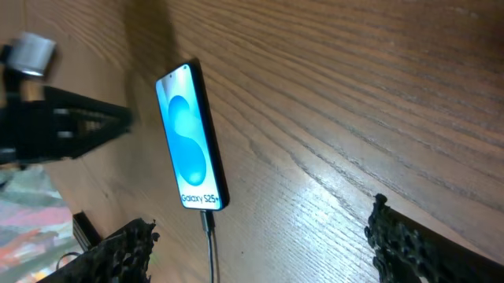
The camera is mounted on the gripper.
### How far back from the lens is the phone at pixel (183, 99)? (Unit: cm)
27.0 centimeters

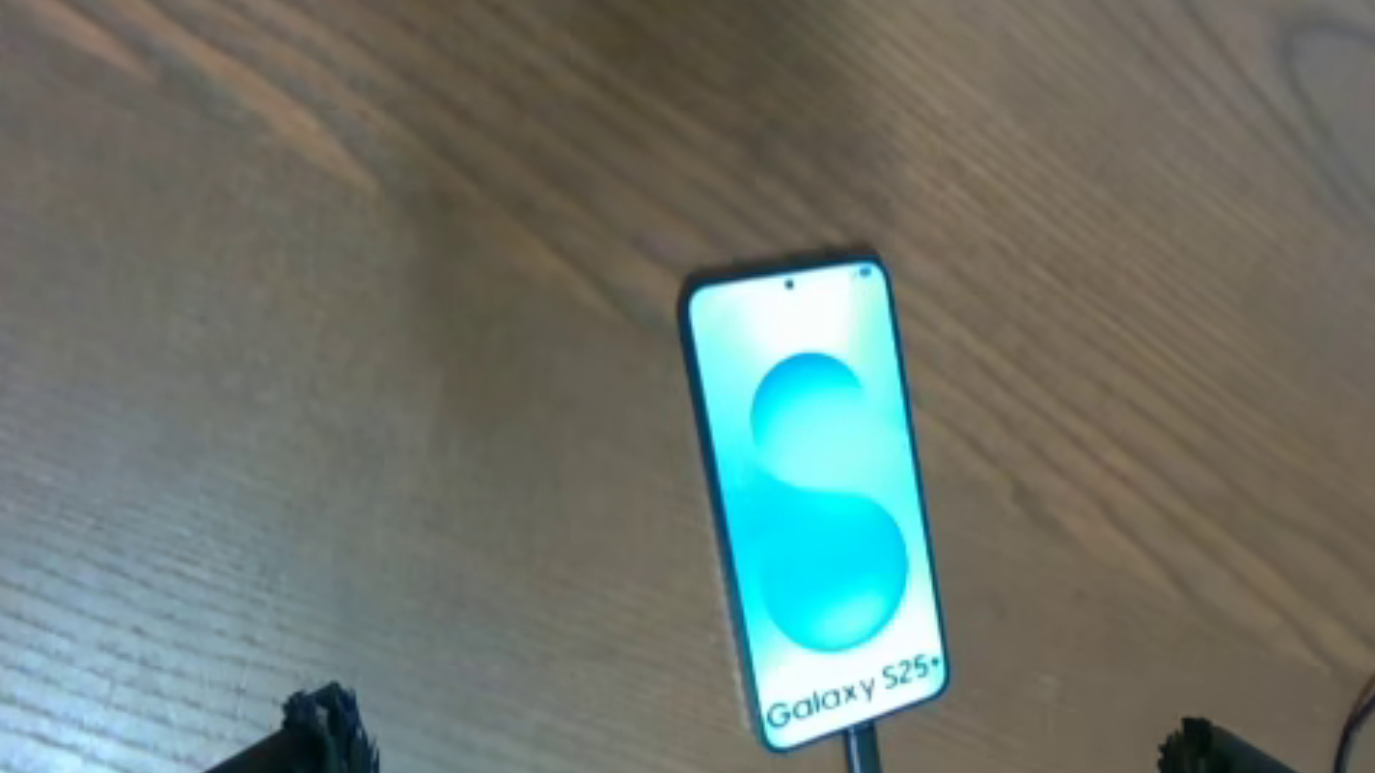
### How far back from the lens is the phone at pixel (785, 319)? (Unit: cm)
30.5 centimeters

